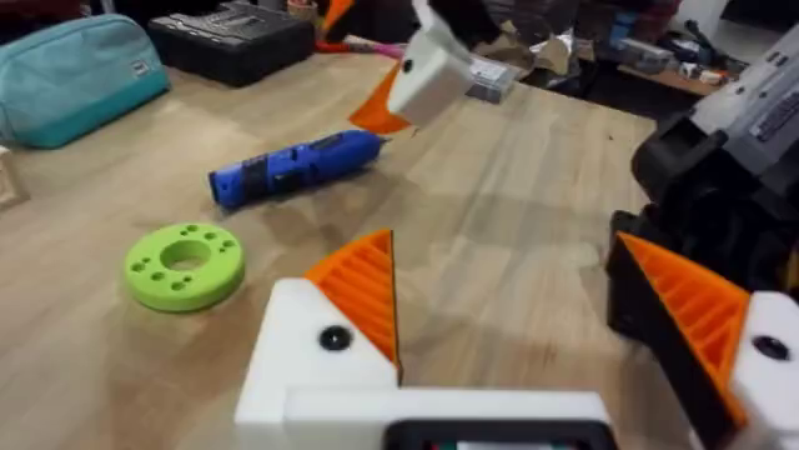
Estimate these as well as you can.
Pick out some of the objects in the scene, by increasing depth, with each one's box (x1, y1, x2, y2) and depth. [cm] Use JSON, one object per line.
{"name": "green round disc", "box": [125, 224, 245, 312], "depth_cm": 38.1}
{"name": "blue electric screwdriver", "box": [208, 130, 387, 209], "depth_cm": 47.4}
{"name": "teal pencil case", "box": [0, 14, 170, 149], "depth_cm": 49.2}
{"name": "black plastic case", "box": [149, 2, 315, 88], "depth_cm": 65.7}

